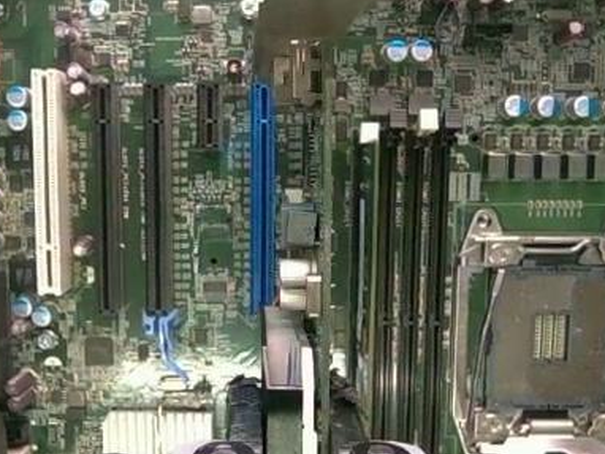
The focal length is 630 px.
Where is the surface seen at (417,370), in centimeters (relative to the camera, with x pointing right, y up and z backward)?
(4.6, -5.8, -25.8)

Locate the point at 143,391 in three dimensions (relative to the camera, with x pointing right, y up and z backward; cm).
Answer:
(-6.5, -6.7, -25.3)

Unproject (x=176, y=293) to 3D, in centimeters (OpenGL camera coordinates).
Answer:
(-5.1, -2.7, -24.9)

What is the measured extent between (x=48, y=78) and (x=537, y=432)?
23.5 cm

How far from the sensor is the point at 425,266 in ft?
0.828

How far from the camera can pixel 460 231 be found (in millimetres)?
252

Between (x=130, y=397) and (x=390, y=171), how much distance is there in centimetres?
13.9

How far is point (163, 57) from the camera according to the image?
0.778 feet

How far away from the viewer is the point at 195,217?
0.806 ft

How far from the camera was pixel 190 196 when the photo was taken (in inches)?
9.62

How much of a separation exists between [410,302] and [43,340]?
148 mm

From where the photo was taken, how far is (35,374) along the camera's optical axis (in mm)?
249

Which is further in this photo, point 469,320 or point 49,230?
point 469,320

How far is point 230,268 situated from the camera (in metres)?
0.249

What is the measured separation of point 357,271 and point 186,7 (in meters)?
0.122

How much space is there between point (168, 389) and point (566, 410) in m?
0.162

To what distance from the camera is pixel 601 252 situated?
0.835ft

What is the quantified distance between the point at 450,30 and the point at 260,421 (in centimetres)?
17.2

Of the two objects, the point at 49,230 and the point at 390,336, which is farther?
the point at 390,336

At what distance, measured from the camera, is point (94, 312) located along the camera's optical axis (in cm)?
24.7
